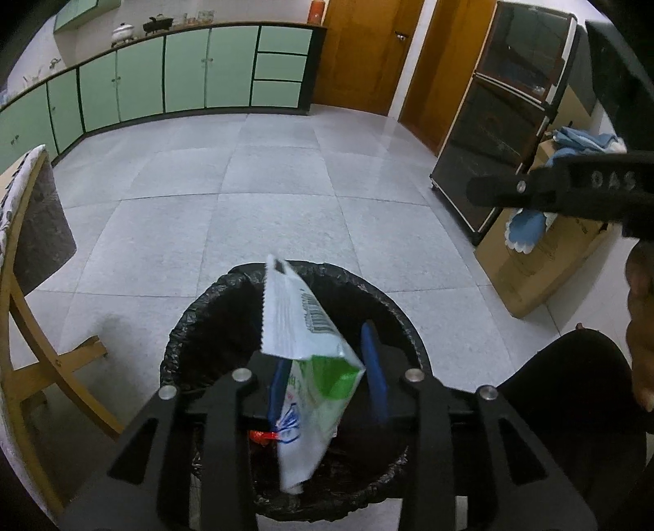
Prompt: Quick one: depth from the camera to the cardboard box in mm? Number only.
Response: 666

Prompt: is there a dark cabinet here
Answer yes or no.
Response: yes

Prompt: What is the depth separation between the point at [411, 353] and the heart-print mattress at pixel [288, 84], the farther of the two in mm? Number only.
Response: heart-print mattress not found

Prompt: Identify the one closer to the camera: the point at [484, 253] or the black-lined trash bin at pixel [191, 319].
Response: black-lined trash bin at pixel [191, 319]

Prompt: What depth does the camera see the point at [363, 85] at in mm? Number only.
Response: 2016

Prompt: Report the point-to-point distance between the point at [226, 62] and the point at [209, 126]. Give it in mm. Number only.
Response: 531

